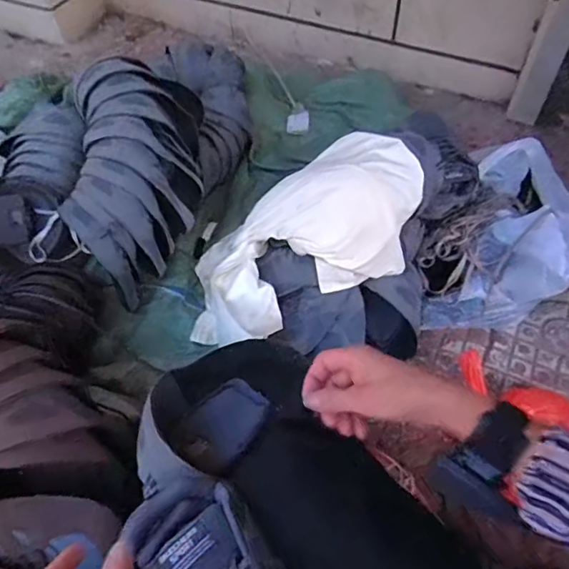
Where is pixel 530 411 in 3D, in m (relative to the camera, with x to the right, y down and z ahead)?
(0.427, 0.220, 0.870)

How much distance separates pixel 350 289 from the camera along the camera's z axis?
2.882ft

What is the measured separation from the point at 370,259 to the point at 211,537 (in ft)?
1.750

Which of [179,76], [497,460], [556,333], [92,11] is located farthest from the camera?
[92,11]

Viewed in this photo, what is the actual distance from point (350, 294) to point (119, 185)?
46.6cm

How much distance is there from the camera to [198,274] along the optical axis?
108.5 centimetres

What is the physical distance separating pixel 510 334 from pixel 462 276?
0.497ft

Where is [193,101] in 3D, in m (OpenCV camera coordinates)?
(-0.190, -0.381, 1.046)

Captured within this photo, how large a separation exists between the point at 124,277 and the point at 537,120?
1155 millimetres

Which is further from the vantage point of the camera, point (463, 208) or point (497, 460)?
point (463, 208)

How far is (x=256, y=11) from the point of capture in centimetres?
154.3

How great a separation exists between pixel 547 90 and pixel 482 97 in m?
0.161

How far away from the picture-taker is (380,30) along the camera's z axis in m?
1.392

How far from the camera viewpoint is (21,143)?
1042mm

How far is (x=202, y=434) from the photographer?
0.579 metres

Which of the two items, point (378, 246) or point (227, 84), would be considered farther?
point (227, 84)

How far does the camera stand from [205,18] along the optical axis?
1632 mm

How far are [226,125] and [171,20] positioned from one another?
0.764 m

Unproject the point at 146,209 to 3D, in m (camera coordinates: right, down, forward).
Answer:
(-0.262, -0.142, 0.951)

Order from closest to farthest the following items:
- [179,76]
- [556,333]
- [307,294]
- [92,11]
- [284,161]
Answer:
[307,294] < [556,333] < [179,76] < [284,161] < [92,11]

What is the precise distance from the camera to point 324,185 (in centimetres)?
78.8

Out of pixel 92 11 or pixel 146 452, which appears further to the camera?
pixel 92 11

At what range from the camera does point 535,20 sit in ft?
3.864
